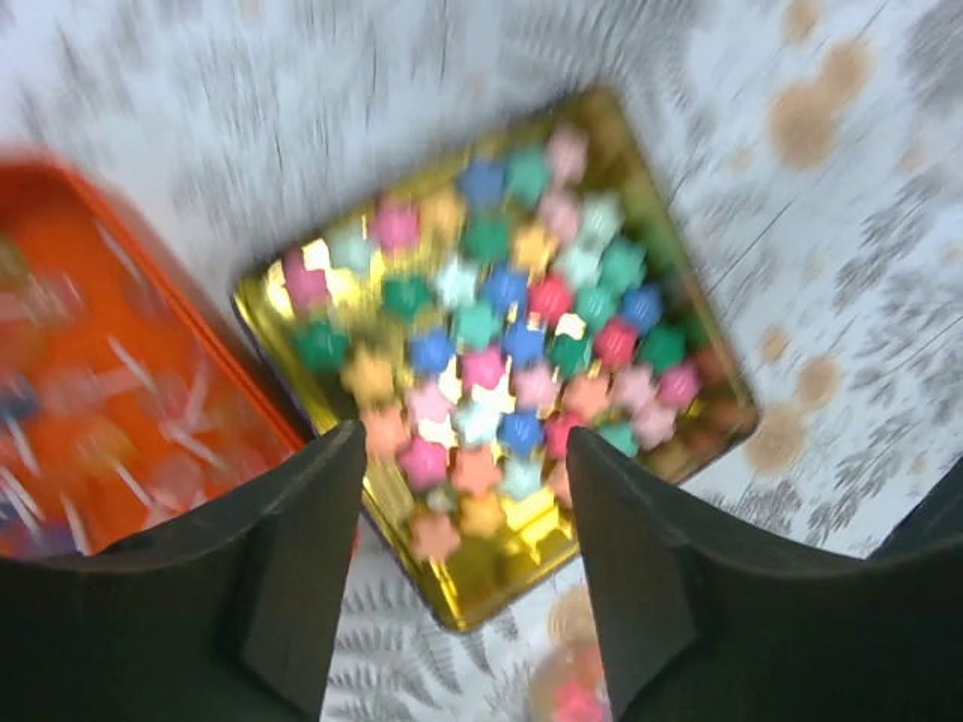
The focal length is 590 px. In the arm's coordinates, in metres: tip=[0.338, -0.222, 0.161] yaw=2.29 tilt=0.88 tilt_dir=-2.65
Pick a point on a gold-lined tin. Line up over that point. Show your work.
Gold-lined tin: pixel (467, 587)
Spot straight below the gripper: (393, 398)
Offset right in the image ≈ 0.034 m
Offset up in the image ≈ -0.088 m
Image right, in the arm's axes = (cos(yaw), sin(yaw)) = (cos(2.29), sin(2.29)) = (-0.659, 0.752)
Image up, in the arm's axes = (-sin(yaw), cos(yaw)) = (-0.752, -0.659)
Move = offset right · image right + offset up · image up = 0.034 · (-0.659, 0.752) + (-0.088) · (-0.752, -0.659) = (0.044, 0.084) m
New position = tip + move = (0.338, -0.222) + (0.044, 0.084) = (0.382, -0.138) m
Length of the move = √(0.044² + 0.084²) = 0.095 m
Lined up already (within 0.02 m)? 0.095 ≥ 0.02, so no
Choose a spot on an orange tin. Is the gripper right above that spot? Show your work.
Orange tin: pixel (139, 412)
Spot straight below the gripper: (393, 398)
Offset right in the image ≈ -0.108 m
Offset up in the image ≈ -0.006 m
Image right, in the arm's axes = (cos(yaw), sin(yaw)) = (cos(2.29), sin(2.29)) = (-0.659, 0.752)
Image up, in the arm's axes = (-sin(yaw), cos(yaw)) = (-0.752, -0.659)
Move = offset right · image right + offset up · image up = -0.108 · (-0.659, 0.752) + (-0.006) · (-0.752, -0.659) = (0.076, -0.077) m
New position = tip + move = (0.338, -0.222) + (0.076, -0.077) = (0.414, -0.299) m
Length of the move = √(0.076² + (-0.077)²) = 0.108 m
Lined up (within 0.02 m)? 0.108 ≥ 0.02, so no
